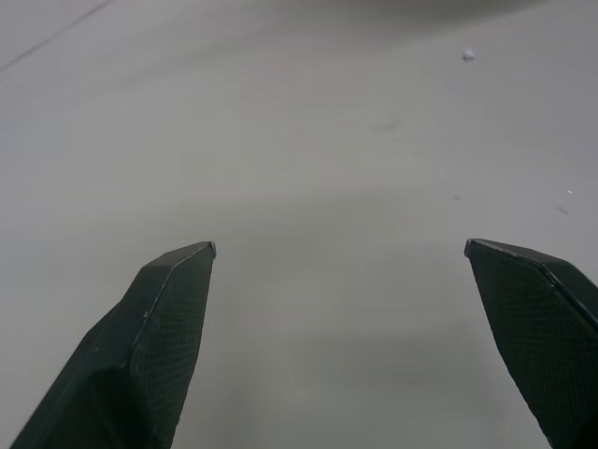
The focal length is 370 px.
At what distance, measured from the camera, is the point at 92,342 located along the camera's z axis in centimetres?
5.9

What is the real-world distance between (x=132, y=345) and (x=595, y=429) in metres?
0.073

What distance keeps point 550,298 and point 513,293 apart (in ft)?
0.038

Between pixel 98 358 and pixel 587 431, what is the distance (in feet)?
0.257

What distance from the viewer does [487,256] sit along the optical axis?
3.53 inches

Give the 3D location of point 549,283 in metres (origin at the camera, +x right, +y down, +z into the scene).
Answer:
(0.047, 0.011, 0.068)

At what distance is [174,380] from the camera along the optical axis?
2.71 inches

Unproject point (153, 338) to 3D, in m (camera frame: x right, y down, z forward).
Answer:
(-0.024, 0.019, 0.063)

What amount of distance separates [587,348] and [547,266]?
0.056 ft

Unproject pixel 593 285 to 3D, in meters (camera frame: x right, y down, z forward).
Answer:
(0.054, 0.011, 0.066)

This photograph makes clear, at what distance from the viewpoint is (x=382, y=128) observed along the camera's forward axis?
15.8cm

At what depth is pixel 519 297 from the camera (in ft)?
0.250

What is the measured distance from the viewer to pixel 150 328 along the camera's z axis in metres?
0.062

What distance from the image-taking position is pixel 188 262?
81mm

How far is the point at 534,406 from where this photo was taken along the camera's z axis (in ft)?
0.234

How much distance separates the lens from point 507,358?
0.080 metres
